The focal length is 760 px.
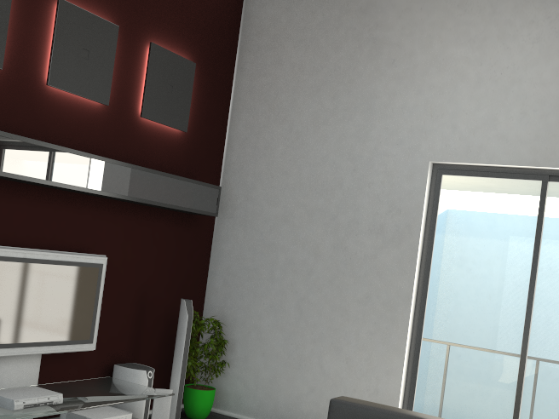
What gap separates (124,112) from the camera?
6.64m

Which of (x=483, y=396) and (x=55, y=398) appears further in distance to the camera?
(x=483, y=396)

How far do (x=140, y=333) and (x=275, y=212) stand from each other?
179cm

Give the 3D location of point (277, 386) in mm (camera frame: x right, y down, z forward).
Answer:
(-21, 1742, 7375)

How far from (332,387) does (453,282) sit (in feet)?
4.96

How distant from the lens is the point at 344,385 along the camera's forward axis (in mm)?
7029

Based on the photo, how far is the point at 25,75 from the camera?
223 inches

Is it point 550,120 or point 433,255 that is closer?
point 550,120

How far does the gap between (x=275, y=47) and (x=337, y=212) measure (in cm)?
188

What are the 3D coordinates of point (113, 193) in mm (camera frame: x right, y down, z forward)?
(-1348, -127, 6146)

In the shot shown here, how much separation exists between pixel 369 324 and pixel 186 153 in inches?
95.6

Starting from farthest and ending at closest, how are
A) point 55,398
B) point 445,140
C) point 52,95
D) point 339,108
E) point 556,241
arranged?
point 339,108
point 445,140
point 556,241
point 52,95
point 55,398

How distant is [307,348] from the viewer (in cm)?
726

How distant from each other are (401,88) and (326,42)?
3.17ft

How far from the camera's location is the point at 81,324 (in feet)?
20.0

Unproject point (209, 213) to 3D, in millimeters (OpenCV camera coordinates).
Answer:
(-682, 39, 7327)

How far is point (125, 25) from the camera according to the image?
6.56 m

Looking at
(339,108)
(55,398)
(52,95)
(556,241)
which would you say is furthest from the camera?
(339,108)

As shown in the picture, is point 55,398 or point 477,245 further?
point 477,245

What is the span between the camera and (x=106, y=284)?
6.59m

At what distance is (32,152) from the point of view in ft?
17.7

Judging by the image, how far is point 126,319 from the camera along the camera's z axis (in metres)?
6.86

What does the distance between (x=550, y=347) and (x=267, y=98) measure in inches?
144
